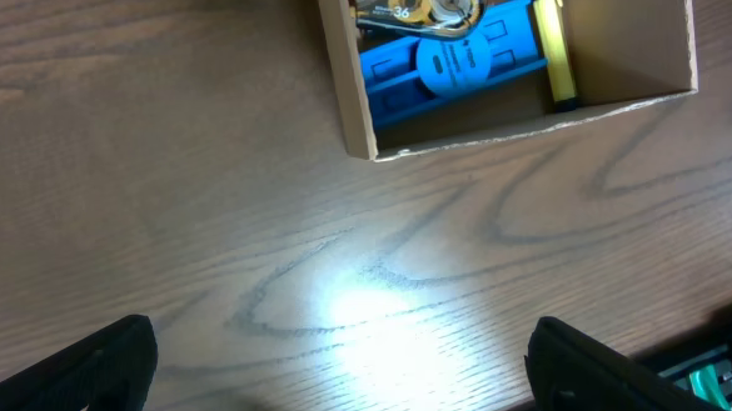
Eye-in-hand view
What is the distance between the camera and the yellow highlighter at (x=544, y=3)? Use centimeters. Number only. 29.1
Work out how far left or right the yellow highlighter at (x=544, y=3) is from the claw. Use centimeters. 14.9 right
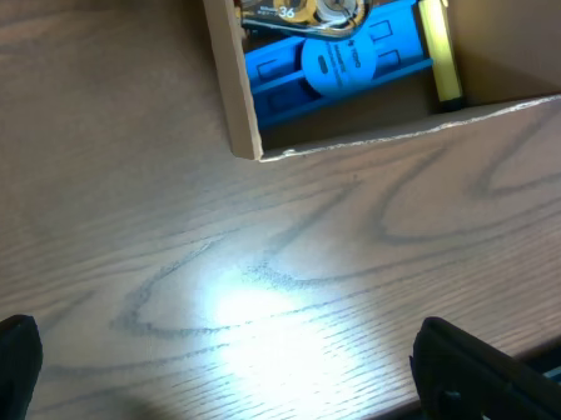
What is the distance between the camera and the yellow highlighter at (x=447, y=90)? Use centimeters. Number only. 30.2
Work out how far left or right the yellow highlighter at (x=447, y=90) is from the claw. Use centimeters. 16.8 right
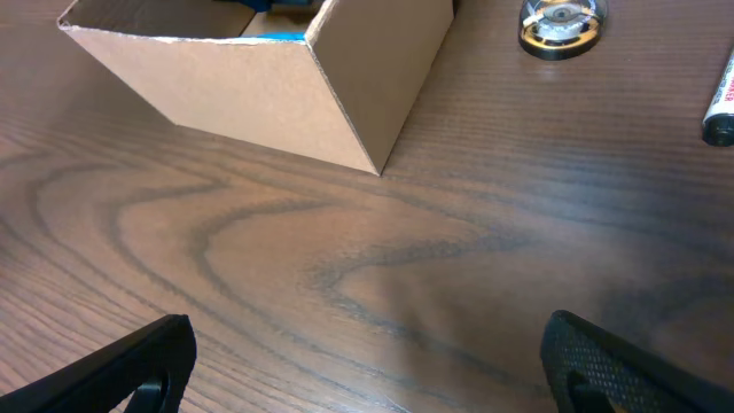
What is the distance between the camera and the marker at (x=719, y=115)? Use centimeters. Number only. 16.5
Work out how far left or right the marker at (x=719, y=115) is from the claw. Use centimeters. 15.8 right
